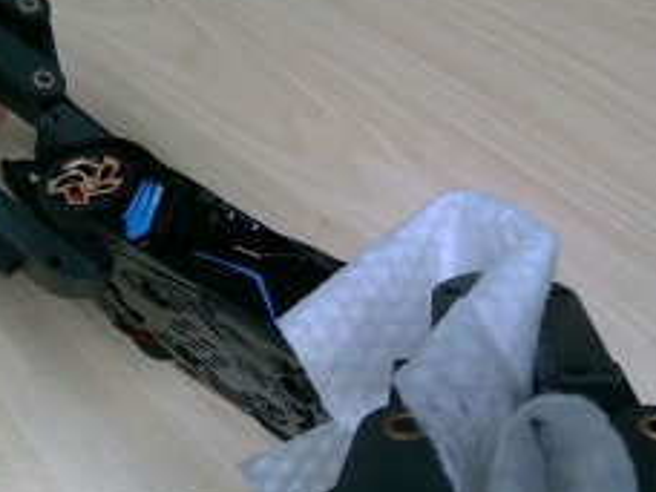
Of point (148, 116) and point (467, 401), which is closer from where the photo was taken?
point (467, 401)

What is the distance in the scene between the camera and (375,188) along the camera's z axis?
23.9 centimetres

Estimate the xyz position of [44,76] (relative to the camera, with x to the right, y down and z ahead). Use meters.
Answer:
(-0.074, -0.045, 0.184)

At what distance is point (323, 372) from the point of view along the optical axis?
0.108 metres

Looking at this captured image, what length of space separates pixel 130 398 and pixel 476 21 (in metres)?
0.235

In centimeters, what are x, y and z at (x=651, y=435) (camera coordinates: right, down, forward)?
(3.6, 2.1, 6.3)

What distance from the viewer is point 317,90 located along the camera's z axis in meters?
0.283

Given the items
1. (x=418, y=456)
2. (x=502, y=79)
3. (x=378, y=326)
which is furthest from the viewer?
(x=502, y=79)

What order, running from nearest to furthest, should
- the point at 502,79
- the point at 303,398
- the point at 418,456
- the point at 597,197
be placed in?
1. the point at 418,456
2. the point at 303,398
3. the point at 597,197
4. the point at 502,79

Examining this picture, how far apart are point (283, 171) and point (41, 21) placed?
0.092 meters

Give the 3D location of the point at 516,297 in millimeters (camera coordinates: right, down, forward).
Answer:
(28, 8, 88)

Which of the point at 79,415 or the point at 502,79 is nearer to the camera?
the point at 79,415

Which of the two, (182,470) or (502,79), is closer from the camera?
(182,470)

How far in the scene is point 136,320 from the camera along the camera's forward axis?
0.588ft

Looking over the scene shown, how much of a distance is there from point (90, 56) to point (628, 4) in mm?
265

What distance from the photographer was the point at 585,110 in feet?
0.844

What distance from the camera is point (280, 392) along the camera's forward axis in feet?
0.470

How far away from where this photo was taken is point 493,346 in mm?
83

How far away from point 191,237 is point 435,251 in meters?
0.060

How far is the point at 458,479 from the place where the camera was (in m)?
0.066

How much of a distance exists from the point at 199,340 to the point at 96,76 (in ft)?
0.617

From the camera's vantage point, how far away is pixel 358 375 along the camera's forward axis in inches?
4.36

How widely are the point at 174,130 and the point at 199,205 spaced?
0.131 m
